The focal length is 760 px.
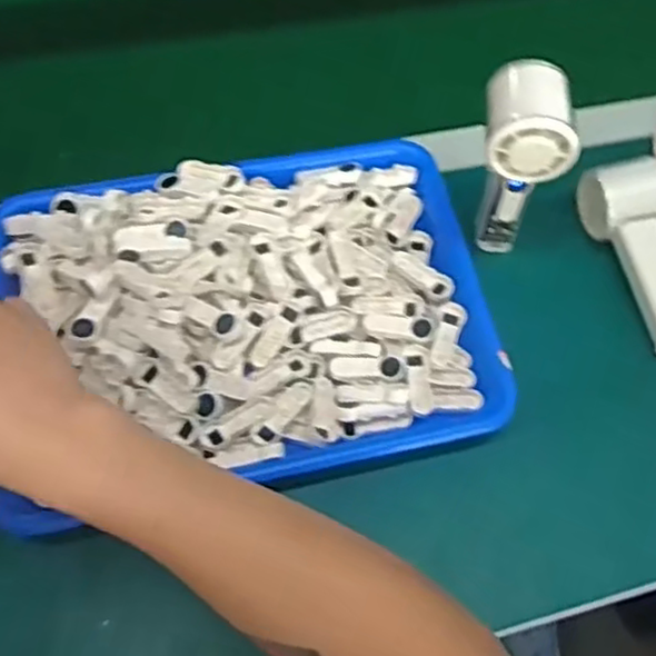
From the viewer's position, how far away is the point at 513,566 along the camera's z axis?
1.677ft

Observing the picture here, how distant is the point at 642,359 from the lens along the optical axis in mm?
568

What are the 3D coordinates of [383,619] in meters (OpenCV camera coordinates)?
(0.027, 0.142, 0.376)

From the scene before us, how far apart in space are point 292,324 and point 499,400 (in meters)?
0.15

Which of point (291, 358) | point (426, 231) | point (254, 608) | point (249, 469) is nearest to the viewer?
point (254, 608)

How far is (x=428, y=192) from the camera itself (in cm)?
59.3

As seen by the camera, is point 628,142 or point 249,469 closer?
point 249,469

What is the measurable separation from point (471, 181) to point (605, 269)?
0.417 feet

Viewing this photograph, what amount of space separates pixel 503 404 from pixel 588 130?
27.8 cm

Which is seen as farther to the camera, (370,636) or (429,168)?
(429,168)

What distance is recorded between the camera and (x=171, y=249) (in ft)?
1.75

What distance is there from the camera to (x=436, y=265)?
575mm

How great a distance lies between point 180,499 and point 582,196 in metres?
0.39

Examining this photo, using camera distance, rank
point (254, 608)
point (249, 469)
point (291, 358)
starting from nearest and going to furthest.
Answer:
point (254, 608) → point (249, 469) → point (291, 358)

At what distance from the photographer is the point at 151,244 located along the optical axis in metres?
0.53

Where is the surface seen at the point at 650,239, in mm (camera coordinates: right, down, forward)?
(242, -66, 553)

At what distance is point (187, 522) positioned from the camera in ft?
1.22

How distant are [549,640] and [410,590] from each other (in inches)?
14.25

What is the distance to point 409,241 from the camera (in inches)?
23.16

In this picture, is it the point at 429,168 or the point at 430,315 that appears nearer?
the point at 430,315

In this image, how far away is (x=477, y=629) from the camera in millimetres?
379

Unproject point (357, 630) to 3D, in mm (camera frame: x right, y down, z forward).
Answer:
(15, 146, 374)

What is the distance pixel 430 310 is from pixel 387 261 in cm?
5.0
